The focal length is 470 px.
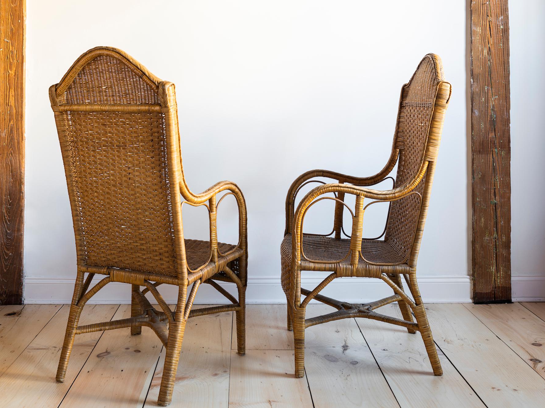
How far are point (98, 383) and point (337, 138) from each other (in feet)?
4.93

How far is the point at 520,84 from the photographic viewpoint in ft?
7.61

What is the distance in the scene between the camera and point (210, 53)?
224 cm

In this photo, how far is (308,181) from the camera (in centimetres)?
202

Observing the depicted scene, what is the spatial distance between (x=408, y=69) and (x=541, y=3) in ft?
2.33

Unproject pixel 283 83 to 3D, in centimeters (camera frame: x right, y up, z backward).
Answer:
(5, 59, -227)

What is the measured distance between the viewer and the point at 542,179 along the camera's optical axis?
2.36m

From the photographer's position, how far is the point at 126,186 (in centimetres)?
139

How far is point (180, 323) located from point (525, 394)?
111 centimetres

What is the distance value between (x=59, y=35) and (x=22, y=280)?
1203mm

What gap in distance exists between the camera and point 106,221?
4.77 ft

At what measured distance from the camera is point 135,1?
220cm

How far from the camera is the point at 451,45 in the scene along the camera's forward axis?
2.29 m

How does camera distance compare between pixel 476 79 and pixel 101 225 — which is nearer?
pixel 101 225

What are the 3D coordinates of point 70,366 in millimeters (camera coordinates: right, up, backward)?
(-721, -580, -1638)

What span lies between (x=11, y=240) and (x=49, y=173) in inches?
14.7

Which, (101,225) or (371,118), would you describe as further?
(371,118)

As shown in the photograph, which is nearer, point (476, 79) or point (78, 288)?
point (78, 288)

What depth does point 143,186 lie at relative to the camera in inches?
54.0

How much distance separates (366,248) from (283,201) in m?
0.64

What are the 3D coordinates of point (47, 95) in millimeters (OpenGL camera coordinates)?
(-1087, 523, -2220)
